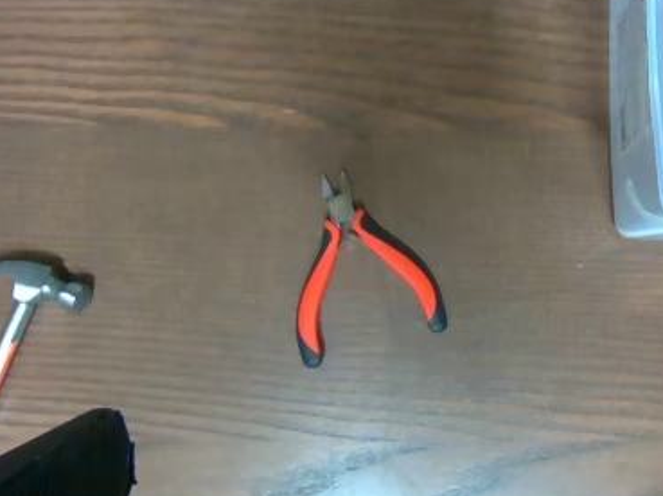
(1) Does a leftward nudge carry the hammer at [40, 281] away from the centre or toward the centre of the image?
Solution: away from the centre
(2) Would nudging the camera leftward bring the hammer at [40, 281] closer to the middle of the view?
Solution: yes
